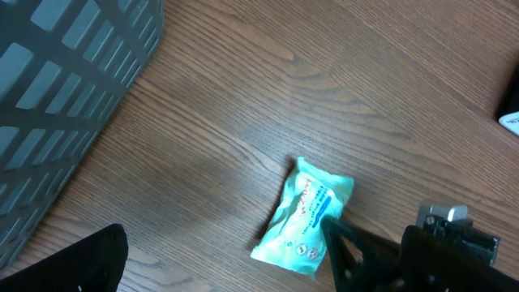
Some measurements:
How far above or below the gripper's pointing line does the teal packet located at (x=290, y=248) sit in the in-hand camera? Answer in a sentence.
For the arm to point straight at the teal packet located at (x=290, y=248), its up/down shift in the gripper's own frame is 14.7 centimeters down.

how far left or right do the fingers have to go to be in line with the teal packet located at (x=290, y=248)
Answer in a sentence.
To be in line with the teal packet located at (x=290, y=248), the fingertips should slide 3.2 centimeters right.

